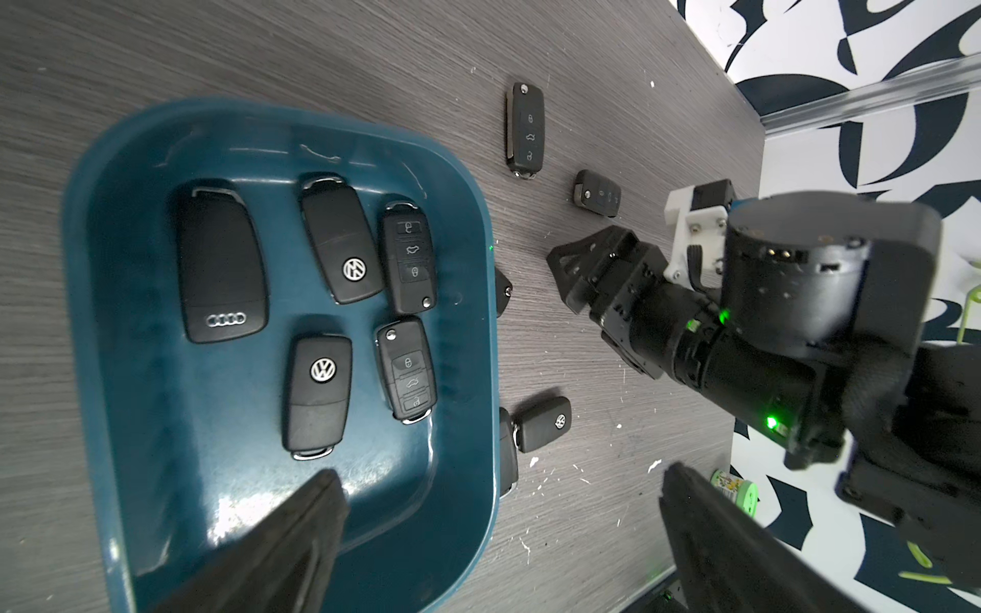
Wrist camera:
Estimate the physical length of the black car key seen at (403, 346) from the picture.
3 inches
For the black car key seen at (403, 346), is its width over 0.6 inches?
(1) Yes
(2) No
1
